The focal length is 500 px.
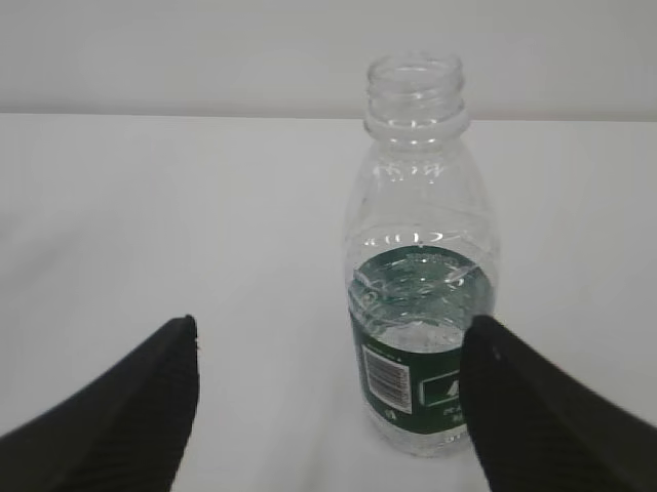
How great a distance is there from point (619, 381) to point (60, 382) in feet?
0.969

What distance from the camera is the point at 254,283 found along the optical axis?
0.336 metres

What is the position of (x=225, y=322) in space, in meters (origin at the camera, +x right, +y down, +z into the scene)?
(-0.065, 0.059, 0.310)

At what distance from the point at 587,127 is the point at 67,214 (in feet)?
1.530

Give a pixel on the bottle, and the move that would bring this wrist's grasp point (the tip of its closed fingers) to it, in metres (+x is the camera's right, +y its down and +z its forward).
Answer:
[421,236], offset (0.033, -0.022, 0.055)

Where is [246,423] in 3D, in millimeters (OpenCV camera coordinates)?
(-42, 98, 252)

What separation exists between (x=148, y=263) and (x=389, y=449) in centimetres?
21.9

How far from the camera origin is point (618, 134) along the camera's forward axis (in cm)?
44.9

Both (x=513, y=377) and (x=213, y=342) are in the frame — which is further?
(x=213, y=342)

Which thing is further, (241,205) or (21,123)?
(21,123)

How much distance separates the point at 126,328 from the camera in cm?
31.3

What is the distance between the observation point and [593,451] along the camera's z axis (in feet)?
0.220

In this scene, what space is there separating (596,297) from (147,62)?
1.618 feet

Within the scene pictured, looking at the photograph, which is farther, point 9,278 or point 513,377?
point 9,278

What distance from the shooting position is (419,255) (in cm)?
17.7

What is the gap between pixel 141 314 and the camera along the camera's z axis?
1.058 ft

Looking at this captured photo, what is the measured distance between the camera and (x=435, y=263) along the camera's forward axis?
0.581ft

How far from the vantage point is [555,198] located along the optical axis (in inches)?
15.01
